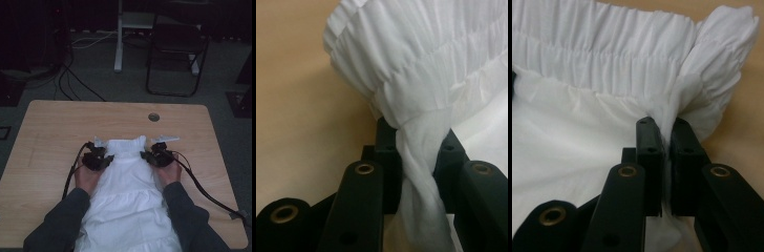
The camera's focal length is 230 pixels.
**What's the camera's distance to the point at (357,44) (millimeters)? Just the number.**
86

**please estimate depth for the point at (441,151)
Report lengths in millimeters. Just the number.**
79

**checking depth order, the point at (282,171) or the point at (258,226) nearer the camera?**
point at (258,226)

